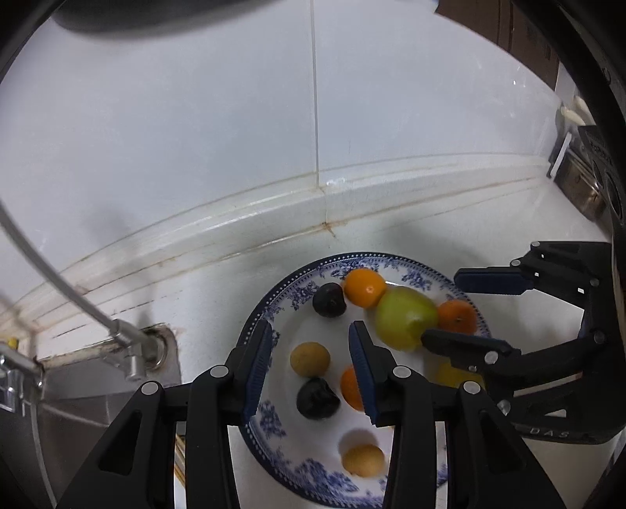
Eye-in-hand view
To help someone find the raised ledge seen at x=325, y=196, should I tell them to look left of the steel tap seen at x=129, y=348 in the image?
no
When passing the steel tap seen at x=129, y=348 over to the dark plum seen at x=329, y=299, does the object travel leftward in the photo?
no
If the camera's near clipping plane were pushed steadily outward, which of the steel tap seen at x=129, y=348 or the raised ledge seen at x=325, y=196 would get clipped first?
the steel tap
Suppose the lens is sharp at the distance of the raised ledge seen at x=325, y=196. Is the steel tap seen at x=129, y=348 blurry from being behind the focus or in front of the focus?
in front of the focus
